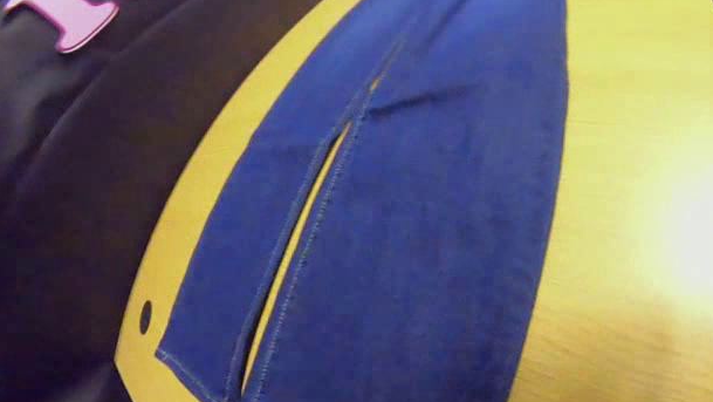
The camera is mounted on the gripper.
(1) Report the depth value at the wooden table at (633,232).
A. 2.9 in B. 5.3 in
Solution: B
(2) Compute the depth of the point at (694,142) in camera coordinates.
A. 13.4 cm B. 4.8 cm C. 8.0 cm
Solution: A
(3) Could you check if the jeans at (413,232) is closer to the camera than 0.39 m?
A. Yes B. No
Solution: A
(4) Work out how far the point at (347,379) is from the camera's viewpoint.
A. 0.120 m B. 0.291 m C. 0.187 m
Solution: C
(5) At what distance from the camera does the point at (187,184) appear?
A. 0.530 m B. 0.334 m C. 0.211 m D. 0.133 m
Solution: A
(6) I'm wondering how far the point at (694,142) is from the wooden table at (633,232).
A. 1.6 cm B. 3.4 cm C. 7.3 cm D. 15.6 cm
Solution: C
